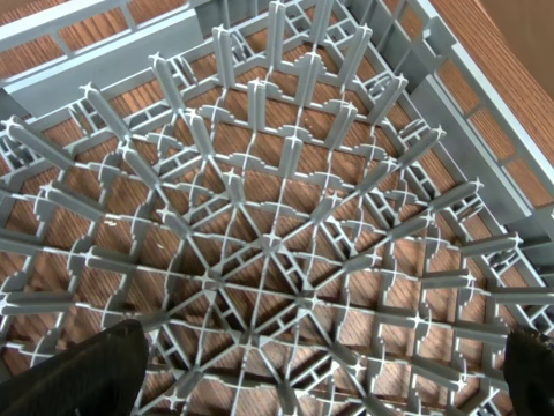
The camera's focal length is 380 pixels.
In the direction the gripper is pointing, how far off is the square grey lattice dish rack at x=302, y=231 in metres?
0.234
Is the gripper lined up with the square grey lattice dish rack at x=302, y=231 to within 0.049 meters?
No.
